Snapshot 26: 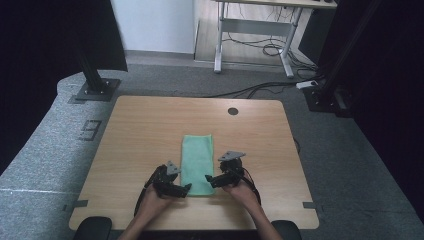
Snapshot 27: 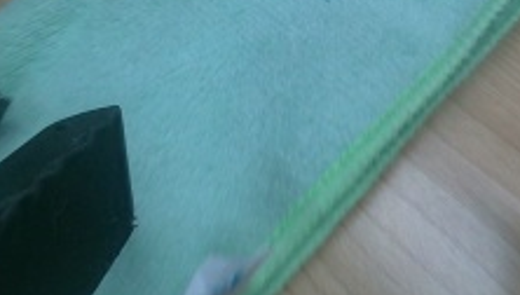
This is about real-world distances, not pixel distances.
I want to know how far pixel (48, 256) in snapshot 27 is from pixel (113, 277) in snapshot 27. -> 4.4 centimetres
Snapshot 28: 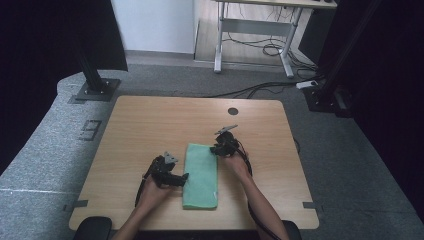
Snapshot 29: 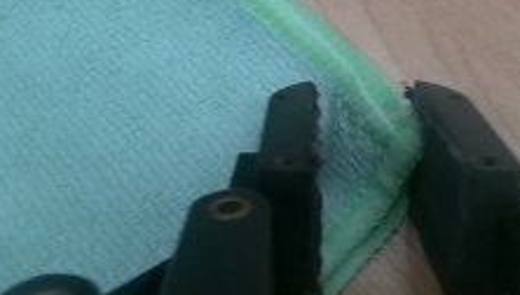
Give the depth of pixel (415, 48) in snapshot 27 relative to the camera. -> 13.8 centimetres
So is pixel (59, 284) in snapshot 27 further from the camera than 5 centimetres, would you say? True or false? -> True
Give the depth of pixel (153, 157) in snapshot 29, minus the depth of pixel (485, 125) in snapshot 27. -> -3.0 centimetres
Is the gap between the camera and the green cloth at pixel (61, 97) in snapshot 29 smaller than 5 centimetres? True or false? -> False
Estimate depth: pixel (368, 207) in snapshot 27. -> 12.6 centimetres
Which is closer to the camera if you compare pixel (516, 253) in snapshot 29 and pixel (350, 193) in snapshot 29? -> Pixel (516, 253) in snapshot 29
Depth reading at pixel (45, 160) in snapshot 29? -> 10.3 centimetres
